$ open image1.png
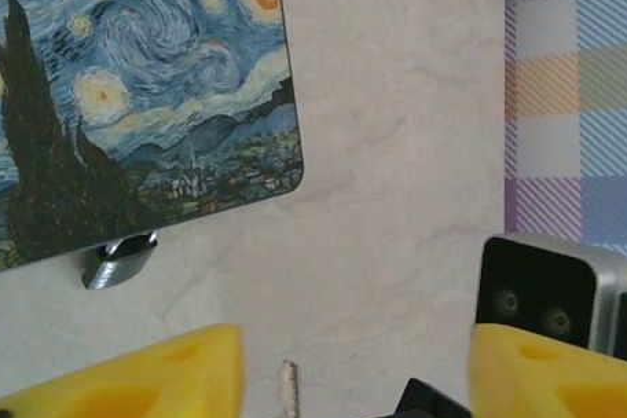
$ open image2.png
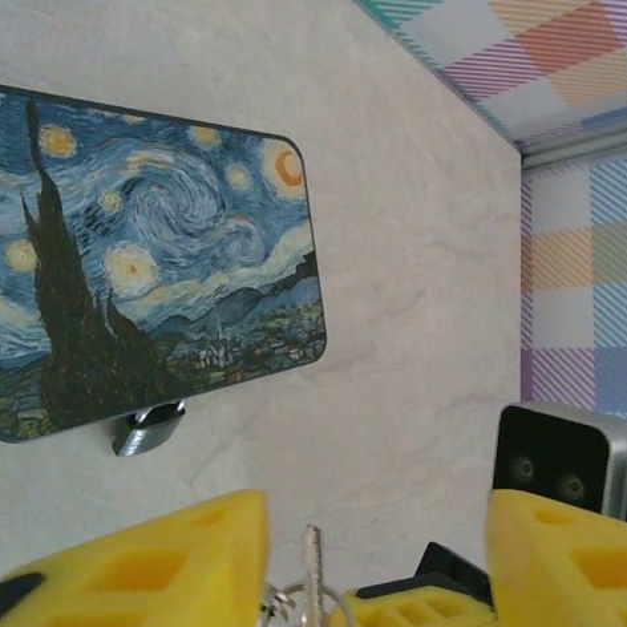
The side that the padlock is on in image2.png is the left.
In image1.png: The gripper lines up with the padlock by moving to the left.
